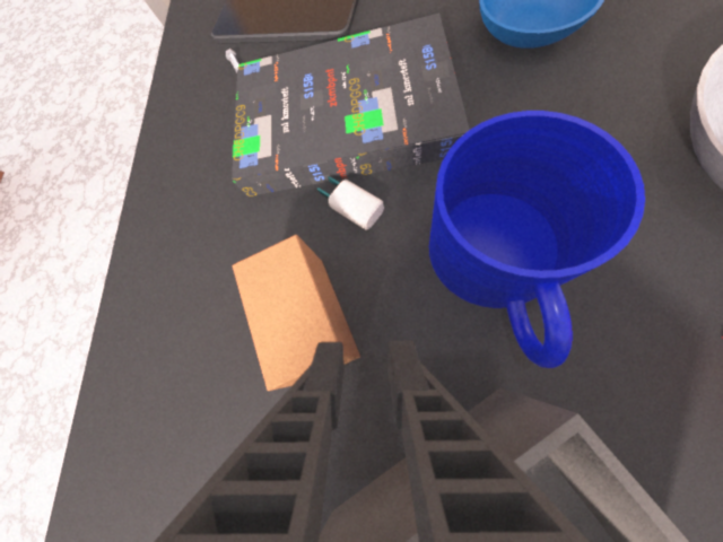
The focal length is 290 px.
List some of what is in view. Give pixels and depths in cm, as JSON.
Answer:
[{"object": "mug", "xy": [532, 217], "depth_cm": 20.1}, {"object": "charger", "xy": [354, 203], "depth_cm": 21.5}, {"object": "bowl", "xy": [536, 19], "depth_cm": 25.0}, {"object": "book", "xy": [347, 108], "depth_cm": 23.2}, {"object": "bolt", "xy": [232, 58], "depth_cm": 30.0}, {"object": "box", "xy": [290, 309], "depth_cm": 16.1}]

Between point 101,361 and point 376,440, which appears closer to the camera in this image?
point 376,440

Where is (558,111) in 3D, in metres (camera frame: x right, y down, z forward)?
(0.154, -0.125, 0.225)

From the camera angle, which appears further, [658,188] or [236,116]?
[236,116]

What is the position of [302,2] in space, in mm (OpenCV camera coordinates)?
(-62, -283, 305)

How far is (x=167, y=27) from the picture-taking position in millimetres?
348

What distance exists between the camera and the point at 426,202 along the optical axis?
22.2 cm

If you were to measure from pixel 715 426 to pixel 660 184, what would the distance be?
0.487 feet

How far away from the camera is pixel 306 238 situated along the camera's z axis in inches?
9.12

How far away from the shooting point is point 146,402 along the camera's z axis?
21.5 cm

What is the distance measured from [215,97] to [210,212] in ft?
0.443

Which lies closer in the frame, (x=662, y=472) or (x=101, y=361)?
(x=662, y=472)

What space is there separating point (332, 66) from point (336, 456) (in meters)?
0.301

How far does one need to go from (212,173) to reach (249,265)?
0.483ft

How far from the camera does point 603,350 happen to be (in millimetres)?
174

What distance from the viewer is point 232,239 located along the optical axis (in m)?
0.244

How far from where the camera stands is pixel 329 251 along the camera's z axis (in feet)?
0.738

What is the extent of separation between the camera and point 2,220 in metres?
1.685
